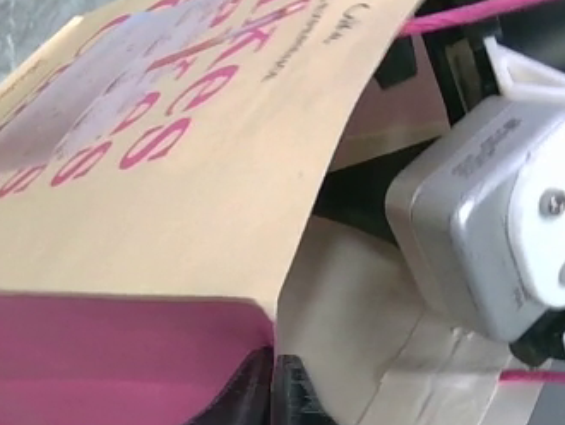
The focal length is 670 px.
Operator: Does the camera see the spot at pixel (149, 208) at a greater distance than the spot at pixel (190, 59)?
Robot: No
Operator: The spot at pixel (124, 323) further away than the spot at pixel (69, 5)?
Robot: No
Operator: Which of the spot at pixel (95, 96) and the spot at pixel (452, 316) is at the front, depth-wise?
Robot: spot at pixel (452, 316)
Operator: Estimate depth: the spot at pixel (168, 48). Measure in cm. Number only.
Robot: 22.8
